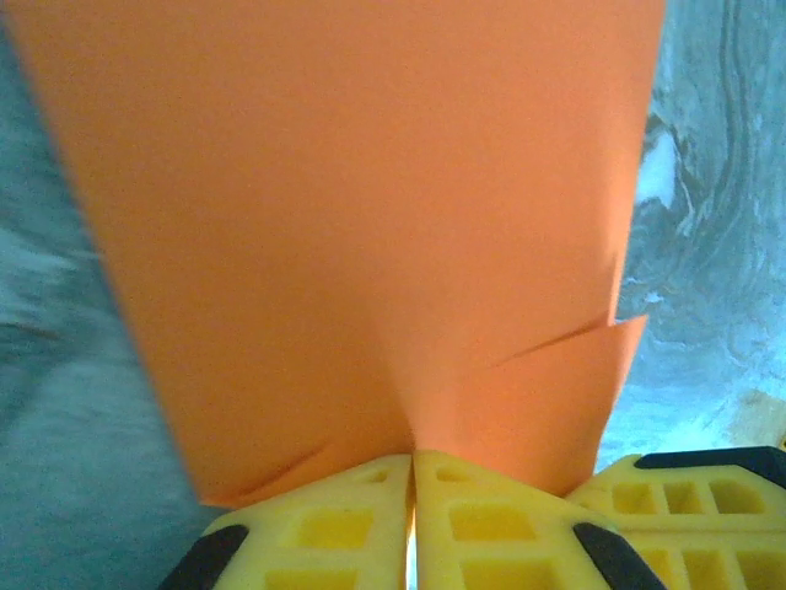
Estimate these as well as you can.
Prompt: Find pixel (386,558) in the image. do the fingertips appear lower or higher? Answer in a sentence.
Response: In the image, the fingertips appear higher than pixel (386,558).

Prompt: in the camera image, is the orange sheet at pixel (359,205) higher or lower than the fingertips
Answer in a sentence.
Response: The orange sheet at pixel (359,205) is higher in the camera image.

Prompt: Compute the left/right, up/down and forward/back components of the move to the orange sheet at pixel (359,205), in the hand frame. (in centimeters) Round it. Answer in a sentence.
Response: For the tool tip to get to the orange sheet, move it 1 centimeter left, 5 centimeters up and 0 centimeters back.

